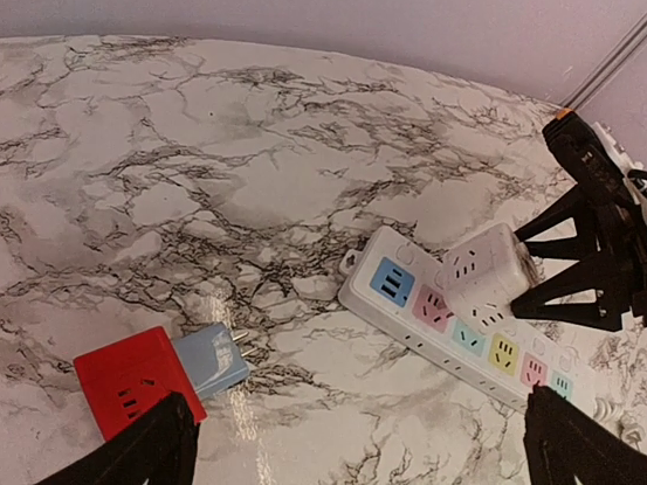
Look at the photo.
How far ahead of the fingertips is the white plug near (490, 269), measured along the gripper's pointing direction?
about 156 mm

